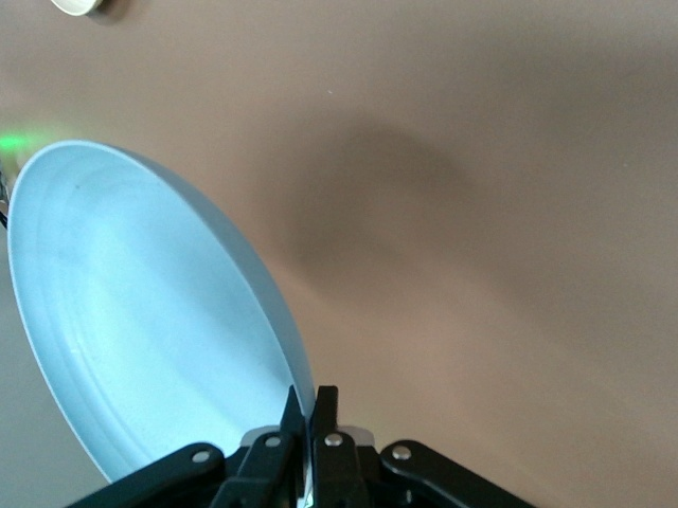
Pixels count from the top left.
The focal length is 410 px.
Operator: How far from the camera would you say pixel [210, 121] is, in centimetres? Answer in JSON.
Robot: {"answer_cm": 49.3}
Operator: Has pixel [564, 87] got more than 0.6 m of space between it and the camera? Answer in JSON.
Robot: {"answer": false}
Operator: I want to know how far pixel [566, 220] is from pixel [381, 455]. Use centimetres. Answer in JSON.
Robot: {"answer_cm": 26.1}
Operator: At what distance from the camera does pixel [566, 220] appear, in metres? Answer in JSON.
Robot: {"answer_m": 0.303}
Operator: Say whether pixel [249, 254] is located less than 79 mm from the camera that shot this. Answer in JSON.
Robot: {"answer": false}
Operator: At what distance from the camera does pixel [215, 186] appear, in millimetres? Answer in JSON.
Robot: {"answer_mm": 528}
